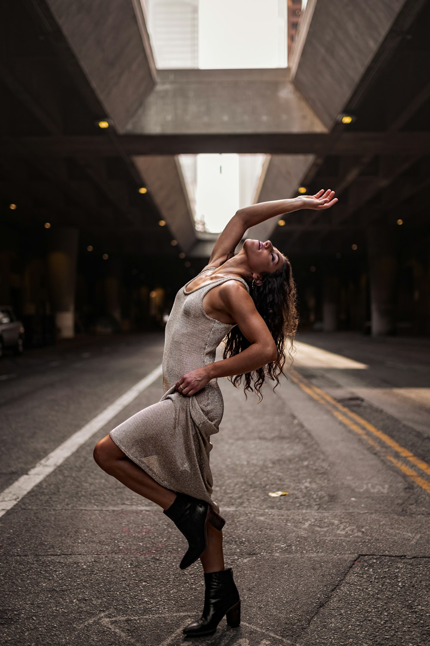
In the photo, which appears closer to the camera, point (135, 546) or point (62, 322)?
point (135, 546)

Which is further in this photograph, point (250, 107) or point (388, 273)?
point (388, 273)

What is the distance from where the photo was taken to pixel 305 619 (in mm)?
3020

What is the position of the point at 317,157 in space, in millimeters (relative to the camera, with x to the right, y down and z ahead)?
(4155, -6724, 24016)

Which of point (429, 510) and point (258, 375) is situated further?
point (429, 510)

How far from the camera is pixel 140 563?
3732 mm

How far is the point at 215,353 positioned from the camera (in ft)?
9.84

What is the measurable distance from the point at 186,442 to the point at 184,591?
3.46ft

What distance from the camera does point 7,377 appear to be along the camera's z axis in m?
15.7

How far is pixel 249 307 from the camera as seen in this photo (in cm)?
284

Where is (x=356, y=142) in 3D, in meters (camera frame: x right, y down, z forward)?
(5.20, -6.63, 21.77)

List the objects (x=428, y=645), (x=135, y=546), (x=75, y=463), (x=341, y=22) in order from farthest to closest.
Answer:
1. (x=341, y=22)
2. (x=75, y=463)
3. (x=135, y=546)
4. (x=428, y=645)

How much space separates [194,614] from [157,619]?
0.63 ft

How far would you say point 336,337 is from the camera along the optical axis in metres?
46.9

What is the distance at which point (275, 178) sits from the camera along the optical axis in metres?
33.4

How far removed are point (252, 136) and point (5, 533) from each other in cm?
1837

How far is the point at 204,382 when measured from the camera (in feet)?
9.27

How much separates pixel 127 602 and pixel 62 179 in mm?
27436

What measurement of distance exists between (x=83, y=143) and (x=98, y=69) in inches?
215

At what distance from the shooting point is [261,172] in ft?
118

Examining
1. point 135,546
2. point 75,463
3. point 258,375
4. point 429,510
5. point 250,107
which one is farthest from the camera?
point 250,107

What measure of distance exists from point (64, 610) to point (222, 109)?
19407 millimetres

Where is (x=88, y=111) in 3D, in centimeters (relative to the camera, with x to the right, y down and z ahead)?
(-414, -694, 1944)
